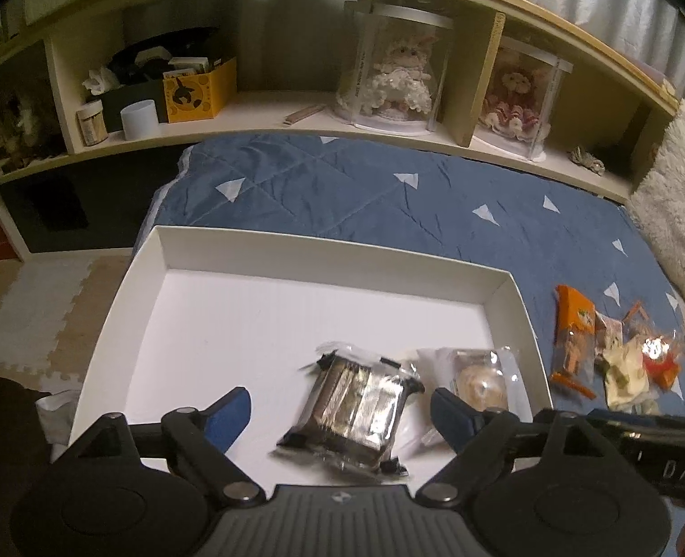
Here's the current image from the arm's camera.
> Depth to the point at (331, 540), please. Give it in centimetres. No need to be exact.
The photo places the point at (331, 540) at a depth of 4 cm.
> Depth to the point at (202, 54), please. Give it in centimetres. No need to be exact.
The photo places the point at (202, 54) at a depth of 49 cm.
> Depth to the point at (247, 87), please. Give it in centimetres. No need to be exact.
The photo places the point at (247, 87) at a depth of 65 cm.
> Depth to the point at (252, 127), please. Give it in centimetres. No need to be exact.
The photo places the point at (252, 127) at a depth of 48 cm.
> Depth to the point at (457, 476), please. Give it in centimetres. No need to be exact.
The photo places the point at (457, 476) at a depth of 6 cm.
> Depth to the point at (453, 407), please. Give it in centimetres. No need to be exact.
The photo places the point at (453, 407) at a depth of 12 cm.
